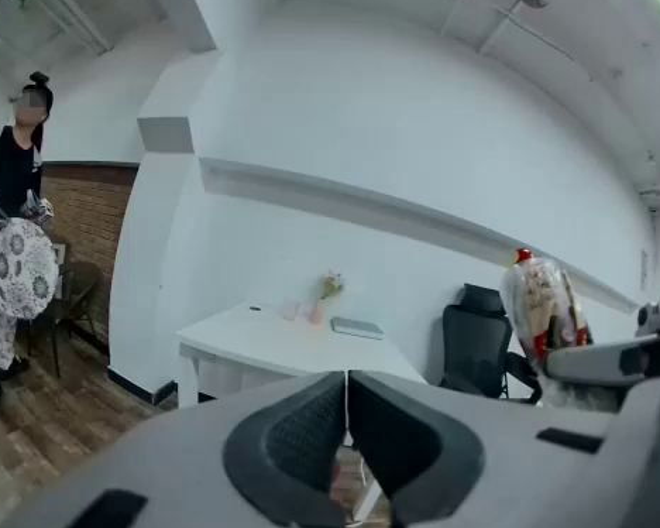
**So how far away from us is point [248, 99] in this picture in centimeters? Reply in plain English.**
I'd estimate 103.8 centimeters.

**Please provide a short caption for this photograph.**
Wrist-camera view of a white-walled room

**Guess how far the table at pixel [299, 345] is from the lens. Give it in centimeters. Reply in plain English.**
Around 74.4 centimeters.

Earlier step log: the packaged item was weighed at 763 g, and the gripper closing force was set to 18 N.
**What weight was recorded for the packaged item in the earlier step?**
The packaged item was recorded as weighing 763 g.

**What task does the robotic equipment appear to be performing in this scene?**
Holding a plastic-wrapped item

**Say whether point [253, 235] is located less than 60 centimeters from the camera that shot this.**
No.

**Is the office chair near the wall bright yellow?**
No

